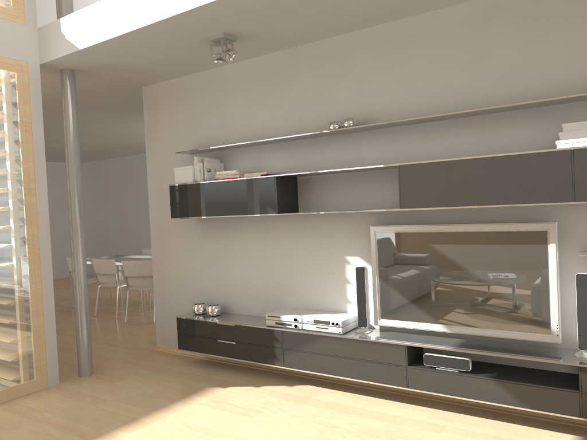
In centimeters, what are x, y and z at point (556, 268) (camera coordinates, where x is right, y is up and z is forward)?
(157, -29, 304)

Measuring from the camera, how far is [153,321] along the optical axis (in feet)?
21.8

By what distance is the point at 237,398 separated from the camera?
379 cm

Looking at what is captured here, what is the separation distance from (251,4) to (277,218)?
5.70 feet

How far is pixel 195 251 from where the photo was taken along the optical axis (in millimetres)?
4877

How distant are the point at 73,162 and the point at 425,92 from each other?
2998mm

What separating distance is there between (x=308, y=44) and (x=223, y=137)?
1139mm

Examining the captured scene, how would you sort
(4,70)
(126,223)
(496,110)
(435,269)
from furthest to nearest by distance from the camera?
(126,223), (4,70), (435,269), (496,110)

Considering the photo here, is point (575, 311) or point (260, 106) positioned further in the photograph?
point (260, 106)

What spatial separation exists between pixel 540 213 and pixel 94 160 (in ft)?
35.3

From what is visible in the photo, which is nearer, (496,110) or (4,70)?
(496,110)

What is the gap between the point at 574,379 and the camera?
9.84 feet

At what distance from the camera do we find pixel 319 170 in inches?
159

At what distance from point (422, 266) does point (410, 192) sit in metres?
0.55

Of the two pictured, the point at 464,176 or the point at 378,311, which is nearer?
the point at 464,176

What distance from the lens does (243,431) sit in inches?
127

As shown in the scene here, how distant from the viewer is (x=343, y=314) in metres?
3.91

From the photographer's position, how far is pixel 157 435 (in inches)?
127

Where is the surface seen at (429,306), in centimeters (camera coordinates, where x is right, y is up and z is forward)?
(94, -59, 350)

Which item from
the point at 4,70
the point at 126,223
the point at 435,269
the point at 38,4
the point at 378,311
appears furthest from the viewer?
the point at 126,223

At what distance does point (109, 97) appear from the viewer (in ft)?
18.2

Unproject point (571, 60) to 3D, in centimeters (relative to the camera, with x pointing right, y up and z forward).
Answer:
(165, 95, 302)

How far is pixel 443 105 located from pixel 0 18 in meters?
3.46
